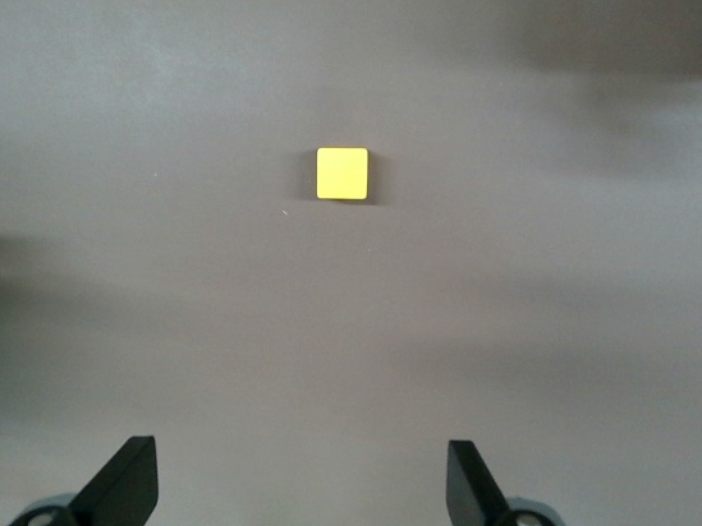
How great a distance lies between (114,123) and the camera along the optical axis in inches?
20.75

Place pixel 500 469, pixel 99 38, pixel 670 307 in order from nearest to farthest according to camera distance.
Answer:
pixel 99 38
pixel 670 307
pixel 500 469

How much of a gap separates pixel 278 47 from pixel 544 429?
20.85 inches

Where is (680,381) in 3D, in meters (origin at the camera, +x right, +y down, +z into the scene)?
(0.385, 0.138, 0.579)

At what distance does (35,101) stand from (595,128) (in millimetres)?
595

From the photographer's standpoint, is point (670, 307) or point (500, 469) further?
point (500, 469)

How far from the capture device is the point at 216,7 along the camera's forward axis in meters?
0.50

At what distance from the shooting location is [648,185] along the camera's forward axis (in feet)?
1.75

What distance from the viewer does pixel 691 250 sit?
546mm

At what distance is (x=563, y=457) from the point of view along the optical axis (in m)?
0.60

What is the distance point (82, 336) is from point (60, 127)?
9.52 inches

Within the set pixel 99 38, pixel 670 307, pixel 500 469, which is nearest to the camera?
pixel 99 38

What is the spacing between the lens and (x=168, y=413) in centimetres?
60.0

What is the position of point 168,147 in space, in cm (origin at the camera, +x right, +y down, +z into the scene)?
(-19.8, -12.5, 53.2)

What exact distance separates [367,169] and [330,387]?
259mm

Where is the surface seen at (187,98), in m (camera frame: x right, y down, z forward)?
(-0.173, -0.174, 0.521)

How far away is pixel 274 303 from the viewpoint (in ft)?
1.86

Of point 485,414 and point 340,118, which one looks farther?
point 485,414

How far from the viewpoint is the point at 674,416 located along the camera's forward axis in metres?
0.59

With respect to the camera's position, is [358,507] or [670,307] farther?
[358,507]

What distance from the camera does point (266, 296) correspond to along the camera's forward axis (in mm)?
566

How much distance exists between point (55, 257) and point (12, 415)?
0.22m

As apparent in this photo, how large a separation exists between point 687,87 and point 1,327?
0.81 m
